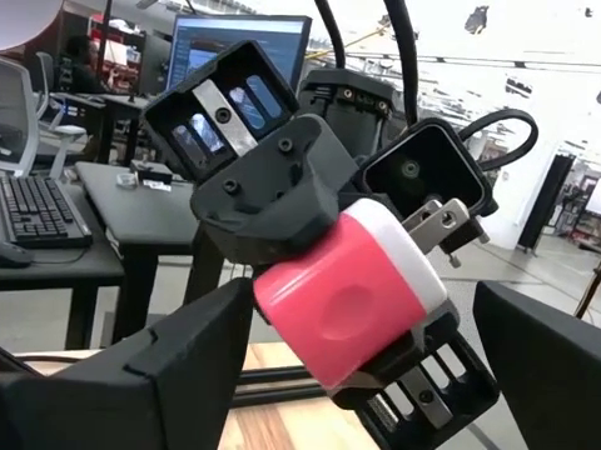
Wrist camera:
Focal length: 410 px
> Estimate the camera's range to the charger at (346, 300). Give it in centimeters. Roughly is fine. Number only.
9
